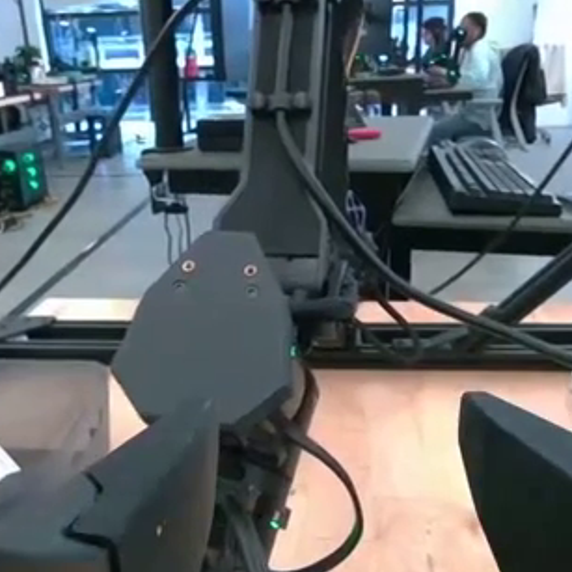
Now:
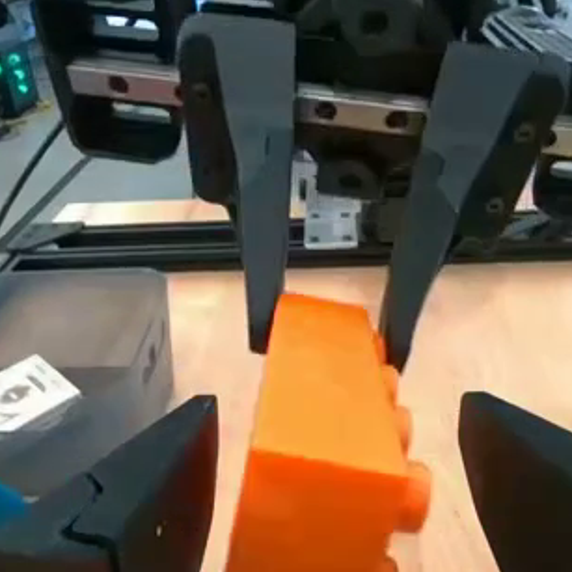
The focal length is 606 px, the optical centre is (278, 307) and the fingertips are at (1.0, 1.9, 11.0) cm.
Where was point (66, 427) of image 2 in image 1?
[1, 502]
